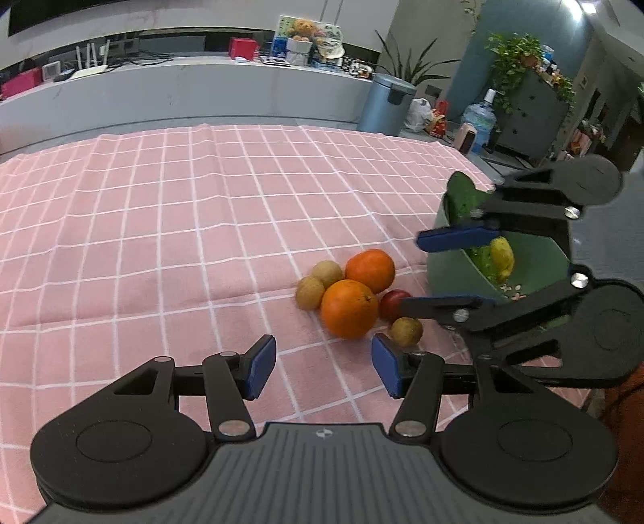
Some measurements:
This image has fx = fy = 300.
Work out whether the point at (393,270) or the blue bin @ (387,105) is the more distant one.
The blue bin @ (387,105).
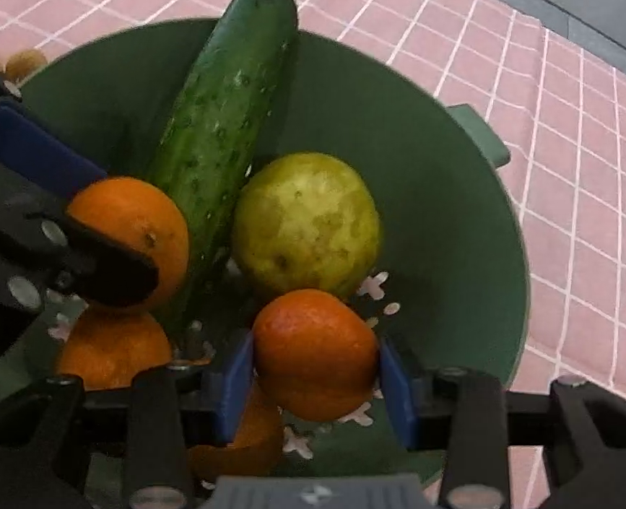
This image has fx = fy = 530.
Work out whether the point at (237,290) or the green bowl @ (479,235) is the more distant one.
The point at (237,290).
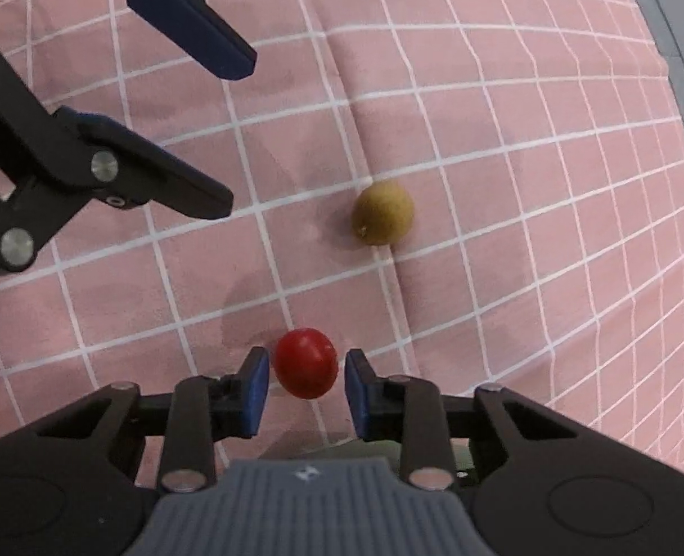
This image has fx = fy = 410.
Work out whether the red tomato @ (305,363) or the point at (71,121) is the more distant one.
The red tomato @ (305,363).
